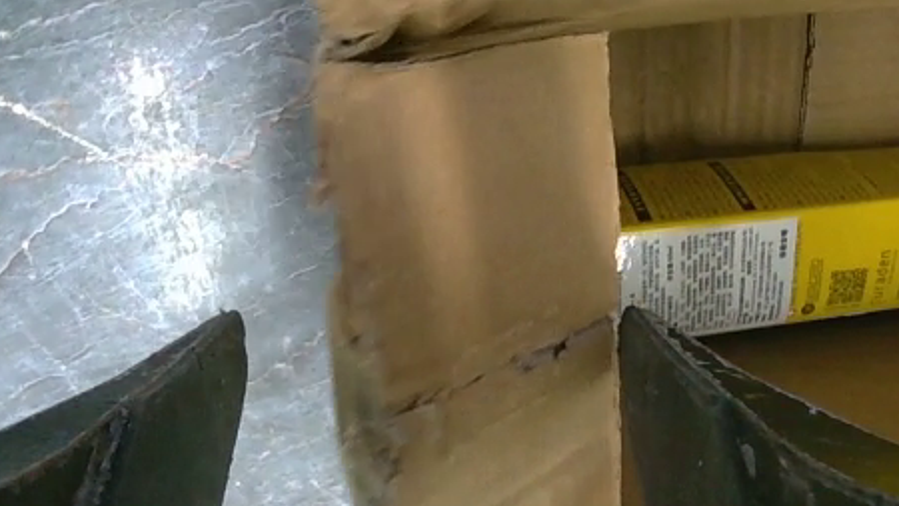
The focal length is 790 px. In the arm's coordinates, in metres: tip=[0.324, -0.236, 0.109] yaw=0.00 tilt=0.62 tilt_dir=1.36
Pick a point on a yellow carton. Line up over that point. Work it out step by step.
Yellow carton: at (796, 237)
Going straight down, the gripper lands at: (388, 218)
Gap right in the picture ~ 0.110 m
Gap up in the picture ~ -0.001 m
Picture right, in the arm's axes = (cos(yaw), sin(yaw)) = (cos(0.00), sin(0.00)) = (1.000, 0.000)
Picture up, in the arm's axes = (-sin(yaw), cos(yaw)) = (0.000, 1.000)
Move = gap right * picture right + gap up * picture up = 0.110 * (1.000, 0.000) + (-0.001) * (0.000, 1.000) = (0.110, -0.001) m
Goal = tip + move = (0.324, -0.236) + (0.110, -0.001) = (0.434, -0.237) m
Distance to move = sqrt(0.110**2 + (-0.001)**2) = 0.110 m
Lined up to begin with (within 0.02 m)? 0.110 >= 0.02, so no
